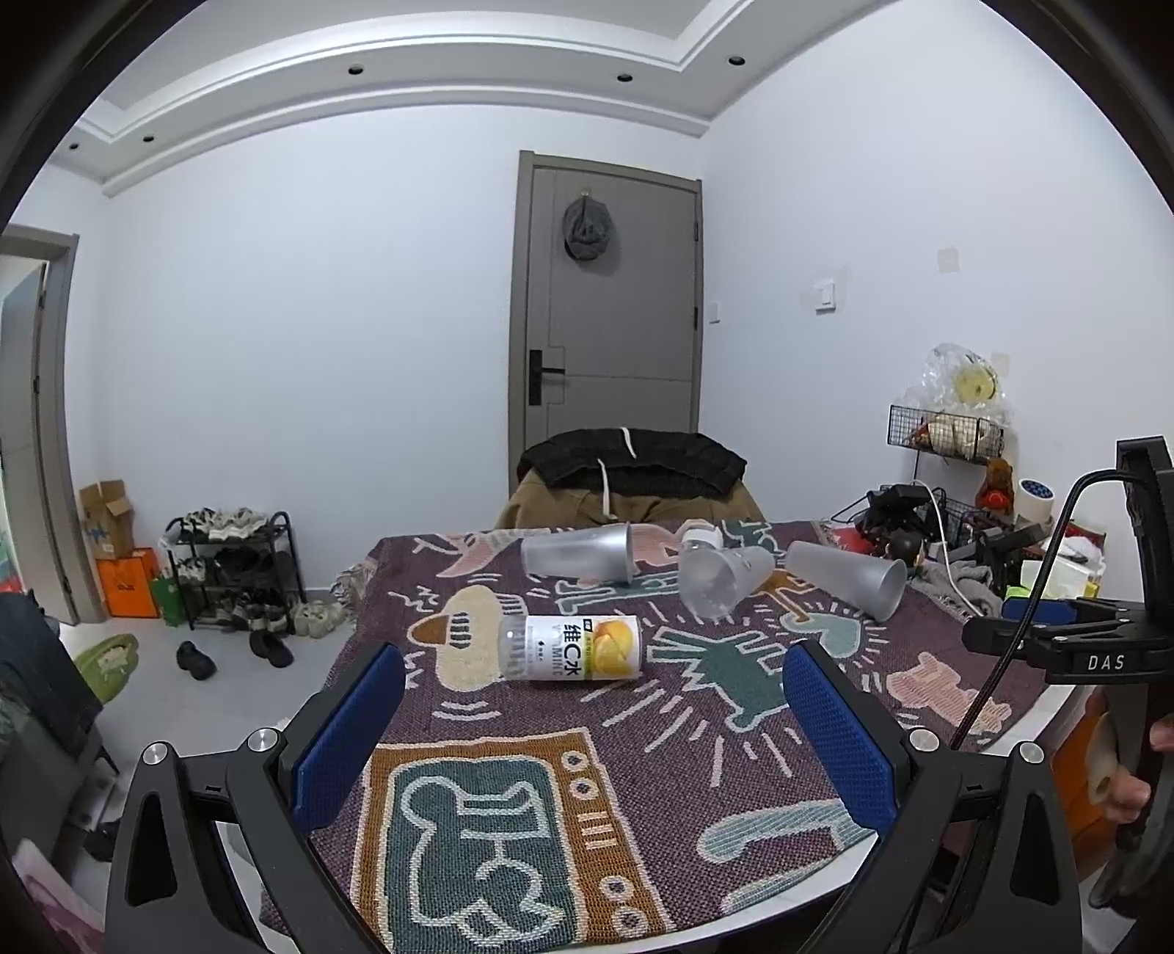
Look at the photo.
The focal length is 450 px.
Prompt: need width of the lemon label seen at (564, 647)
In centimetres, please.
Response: 5.9 centimetres

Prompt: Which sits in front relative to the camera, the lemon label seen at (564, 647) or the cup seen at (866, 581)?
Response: The lemon label

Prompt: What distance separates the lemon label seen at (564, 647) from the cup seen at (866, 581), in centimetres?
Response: 39.9 centimetres

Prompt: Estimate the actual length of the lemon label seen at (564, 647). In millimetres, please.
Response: 102 millimetres

